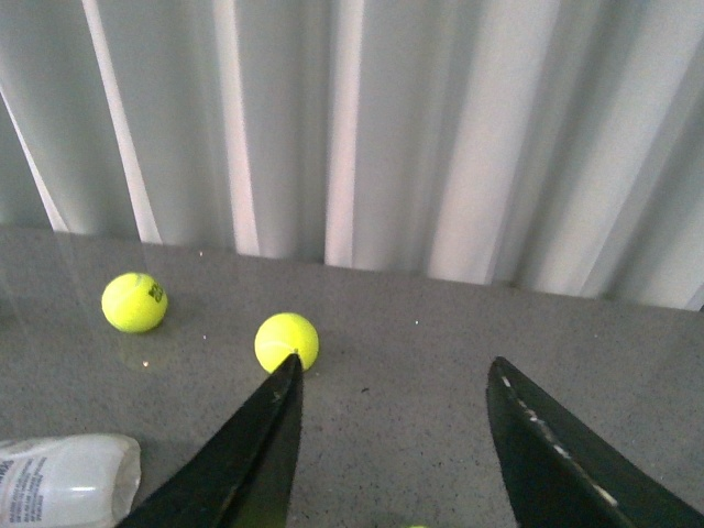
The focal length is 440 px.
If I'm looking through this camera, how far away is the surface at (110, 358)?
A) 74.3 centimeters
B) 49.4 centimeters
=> B
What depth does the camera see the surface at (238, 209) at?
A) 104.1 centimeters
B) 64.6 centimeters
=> B
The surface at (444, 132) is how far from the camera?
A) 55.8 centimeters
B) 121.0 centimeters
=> A
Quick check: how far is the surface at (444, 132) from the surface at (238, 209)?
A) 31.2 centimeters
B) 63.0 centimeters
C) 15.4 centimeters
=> A
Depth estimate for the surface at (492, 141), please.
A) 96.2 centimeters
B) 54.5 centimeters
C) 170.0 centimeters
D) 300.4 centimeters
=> B
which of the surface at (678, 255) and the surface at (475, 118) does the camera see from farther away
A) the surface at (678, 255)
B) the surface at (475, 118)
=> A
